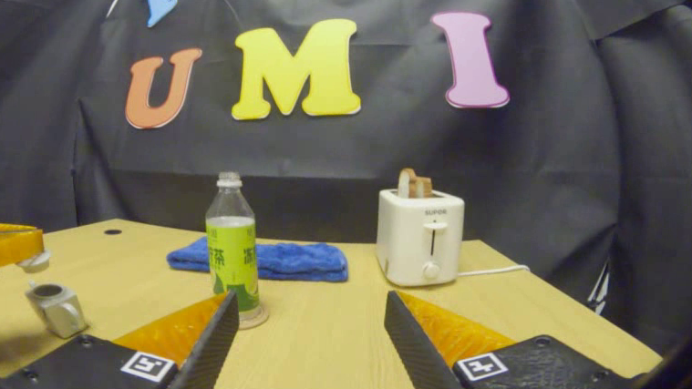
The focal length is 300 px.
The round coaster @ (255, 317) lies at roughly 348 mm from the camera.
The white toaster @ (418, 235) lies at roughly 447 mm from the camera.
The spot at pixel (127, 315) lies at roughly 285 mm from the camera.
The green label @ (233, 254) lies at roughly 303 mm from the camera.
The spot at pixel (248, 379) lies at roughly 226 mm from the camera.
